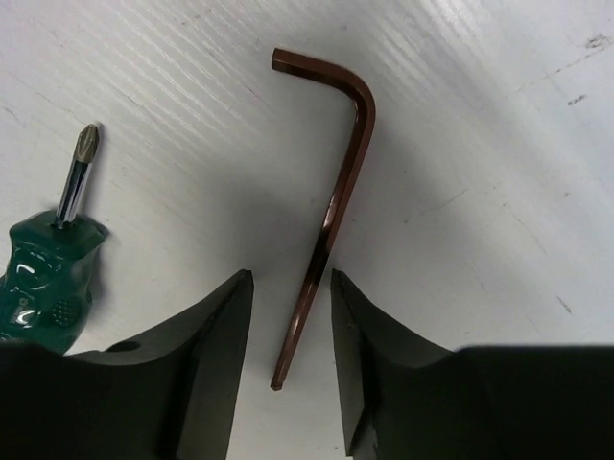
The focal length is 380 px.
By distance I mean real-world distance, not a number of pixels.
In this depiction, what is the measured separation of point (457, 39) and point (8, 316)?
16.9 cm

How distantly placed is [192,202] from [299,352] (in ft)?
0.275

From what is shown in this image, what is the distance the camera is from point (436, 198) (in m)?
0.127

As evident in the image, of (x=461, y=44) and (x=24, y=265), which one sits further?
(x=24, y=265)

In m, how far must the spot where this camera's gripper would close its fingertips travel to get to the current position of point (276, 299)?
0.013

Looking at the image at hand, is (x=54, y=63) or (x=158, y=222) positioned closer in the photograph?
(x=54, y=63)

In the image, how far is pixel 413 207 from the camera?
13.0cm

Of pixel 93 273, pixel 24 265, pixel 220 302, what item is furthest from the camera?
pixel 93 273

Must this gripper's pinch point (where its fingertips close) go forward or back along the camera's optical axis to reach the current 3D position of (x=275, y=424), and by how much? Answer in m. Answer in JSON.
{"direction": "forward", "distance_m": 0.052}

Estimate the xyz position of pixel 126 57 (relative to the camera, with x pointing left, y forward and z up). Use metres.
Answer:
(0.054, 0.111, 0.053)

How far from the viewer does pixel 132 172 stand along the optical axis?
130mm

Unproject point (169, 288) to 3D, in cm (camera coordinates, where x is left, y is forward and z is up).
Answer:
(5.8, 15.7, -2.2)

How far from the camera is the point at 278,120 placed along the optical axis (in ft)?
0.385

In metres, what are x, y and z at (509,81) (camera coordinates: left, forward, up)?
(-0.058, 0.107, 0.044)

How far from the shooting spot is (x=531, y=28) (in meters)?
0.100

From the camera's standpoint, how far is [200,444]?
62 millimetres

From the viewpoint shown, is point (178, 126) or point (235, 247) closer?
point (178, 126)

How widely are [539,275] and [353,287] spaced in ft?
0.244

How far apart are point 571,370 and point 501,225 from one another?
0.351ft

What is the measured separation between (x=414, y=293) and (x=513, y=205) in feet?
0.160

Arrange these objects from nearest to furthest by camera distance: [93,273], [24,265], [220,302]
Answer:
[220,302] → [24,265] → [93,273]

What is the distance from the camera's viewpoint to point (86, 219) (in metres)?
0.142

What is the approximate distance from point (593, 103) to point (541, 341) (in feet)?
0.322

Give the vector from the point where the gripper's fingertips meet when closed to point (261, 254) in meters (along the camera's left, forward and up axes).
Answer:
(0.011, -0.005, 0.009)

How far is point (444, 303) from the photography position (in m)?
0.151

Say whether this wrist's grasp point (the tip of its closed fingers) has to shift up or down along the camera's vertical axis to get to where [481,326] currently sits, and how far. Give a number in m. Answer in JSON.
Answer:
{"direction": "down", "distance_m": 0.021}

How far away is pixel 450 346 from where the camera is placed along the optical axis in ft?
0.534
